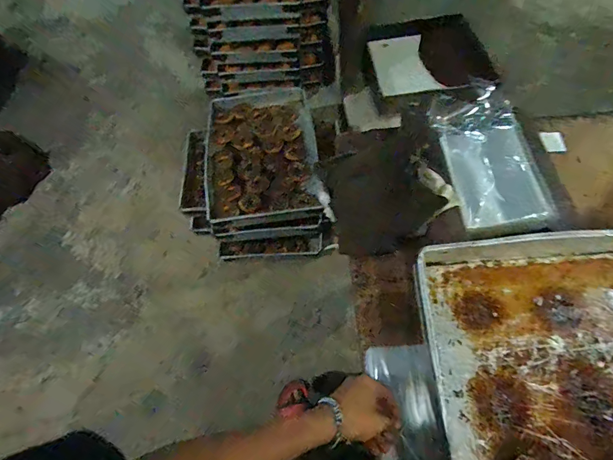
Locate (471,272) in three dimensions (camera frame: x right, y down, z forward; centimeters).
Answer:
(25.0, 6.4, 55.1)

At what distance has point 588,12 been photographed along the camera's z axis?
1.98 m

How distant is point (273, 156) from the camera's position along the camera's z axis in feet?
4.70

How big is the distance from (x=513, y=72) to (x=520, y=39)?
186 mm

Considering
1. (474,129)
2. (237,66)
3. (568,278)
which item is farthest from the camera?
(237,66)

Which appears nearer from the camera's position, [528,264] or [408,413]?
[408,413]

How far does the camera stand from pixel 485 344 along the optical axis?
19.90 inches

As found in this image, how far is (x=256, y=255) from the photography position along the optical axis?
1397 millimetres

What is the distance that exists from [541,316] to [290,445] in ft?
1.25

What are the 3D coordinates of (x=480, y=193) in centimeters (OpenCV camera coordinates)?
(29.2, -6.2, 60.7)

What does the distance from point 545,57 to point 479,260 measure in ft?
7.25

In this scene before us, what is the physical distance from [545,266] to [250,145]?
3.794 ft

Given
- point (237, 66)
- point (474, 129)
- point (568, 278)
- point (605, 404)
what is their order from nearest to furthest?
point (605, 404) → point (568, 278) → point (474, 129) → point (237, 66)

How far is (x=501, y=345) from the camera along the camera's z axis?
19.81 inches

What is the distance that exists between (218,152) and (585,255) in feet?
3.99

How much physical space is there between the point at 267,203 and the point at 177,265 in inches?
20.87

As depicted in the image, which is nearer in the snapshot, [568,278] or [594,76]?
[568,278]

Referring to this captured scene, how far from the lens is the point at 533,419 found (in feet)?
1.52

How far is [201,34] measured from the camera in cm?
163.6

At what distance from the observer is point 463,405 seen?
1.557 ft

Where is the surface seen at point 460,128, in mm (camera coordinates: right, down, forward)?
(277, -183, 648)

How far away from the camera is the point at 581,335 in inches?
19.70

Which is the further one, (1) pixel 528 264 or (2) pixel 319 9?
(2) pixel 319 9
